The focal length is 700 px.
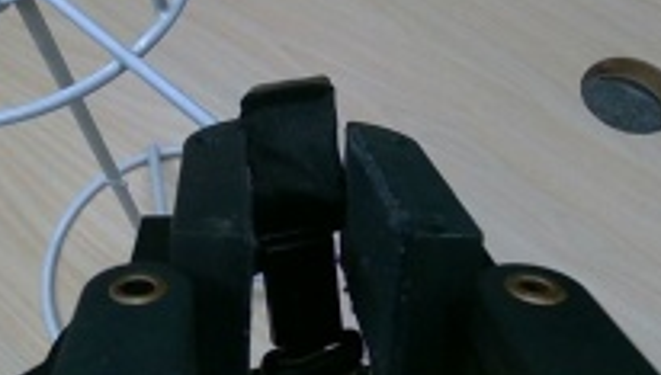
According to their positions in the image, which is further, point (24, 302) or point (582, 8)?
point (582, 8)

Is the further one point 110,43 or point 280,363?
point 110,43

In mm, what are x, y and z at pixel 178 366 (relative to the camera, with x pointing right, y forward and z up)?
(-13, 61, -16)

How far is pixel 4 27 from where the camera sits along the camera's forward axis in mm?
418

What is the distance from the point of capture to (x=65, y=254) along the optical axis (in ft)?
1.135

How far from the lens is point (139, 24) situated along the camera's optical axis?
0.417 metres

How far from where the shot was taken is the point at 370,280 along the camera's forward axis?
0.090m

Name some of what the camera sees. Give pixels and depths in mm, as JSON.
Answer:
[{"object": "strap", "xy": [290, 174], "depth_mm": 101}]

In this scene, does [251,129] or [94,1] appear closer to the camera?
[251,129]

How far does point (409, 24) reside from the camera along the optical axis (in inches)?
16.33

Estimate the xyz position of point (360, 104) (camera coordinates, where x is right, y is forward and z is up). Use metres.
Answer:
(0.016, 0.389, 0.046)

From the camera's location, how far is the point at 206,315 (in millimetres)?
78

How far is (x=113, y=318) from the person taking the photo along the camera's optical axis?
0.214 feet

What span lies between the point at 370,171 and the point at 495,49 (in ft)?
1.099

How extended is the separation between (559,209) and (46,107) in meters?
0.277

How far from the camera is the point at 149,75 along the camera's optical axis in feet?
0.476

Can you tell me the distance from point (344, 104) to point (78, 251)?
163mm
